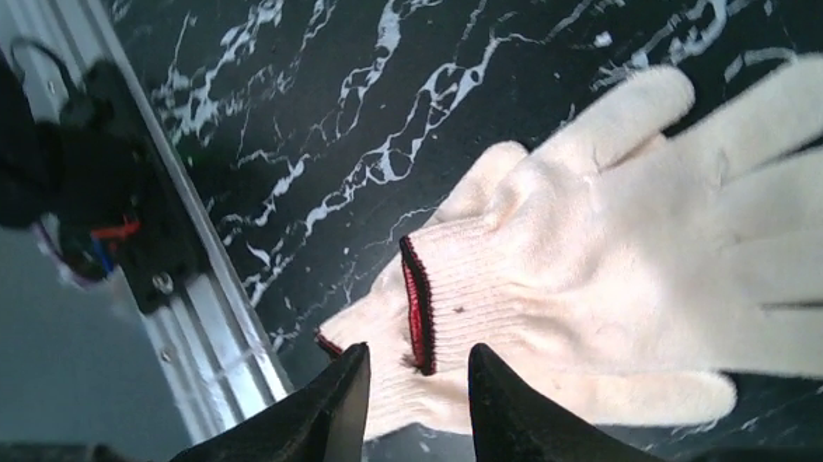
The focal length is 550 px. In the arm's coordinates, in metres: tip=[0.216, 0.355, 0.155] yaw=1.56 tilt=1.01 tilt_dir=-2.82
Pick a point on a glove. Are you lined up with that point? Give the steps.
Glove: pixel (703, 255)
Where the gripper would land, going straight down: (541, 339)
Gap right in the picture ≈ 0.068 m
Gap up in the picture ≈ 0.036 m
Picture right, in the arm's axes = (cos(yaw), sin(yaw)) = (cos(1.56), sin(1.56)) = (0.011, 1.000)
Picture up, in the arm's axes = (-sin(yaw), cos(yaw)) = (-1.000, 0.011)
Move = gap right * picture right + gap up * picture up = 0.068 * (0.011, 1.000) + 0.036 * (-1.000, 0.011) = (-0.035, 0.068) m
Target = tip + move = (0.216, 0.355) + (-0.035, 0.068) = (0.181, 0.423) m
Distance to move = sqrt((-0.035)^2 + 0.068^2) = 0.076 m
Lined up (within 0.02 m)? 0.076 >= 0.02, so no
